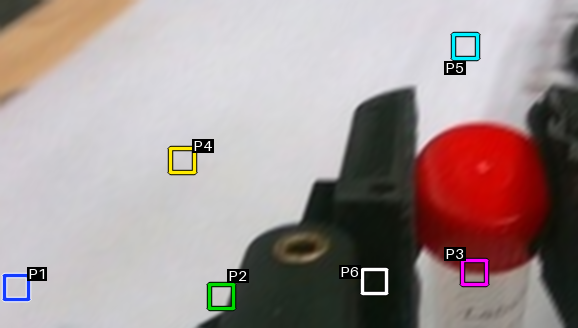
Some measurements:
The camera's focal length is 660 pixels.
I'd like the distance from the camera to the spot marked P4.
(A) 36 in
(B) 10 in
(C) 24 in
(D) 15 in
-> D
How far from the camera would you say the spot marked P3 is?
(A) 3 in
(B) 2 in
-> A
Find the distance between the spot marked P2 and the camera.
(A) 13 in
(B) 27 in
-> A
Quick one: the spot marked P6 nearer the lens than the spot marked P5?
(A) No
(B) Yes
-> B
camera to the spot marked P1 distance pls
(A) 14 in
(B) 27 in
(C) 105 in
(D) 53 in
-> A
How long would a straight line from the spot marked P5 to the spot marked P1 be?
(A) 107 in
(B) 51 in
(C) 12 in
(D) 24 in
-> C
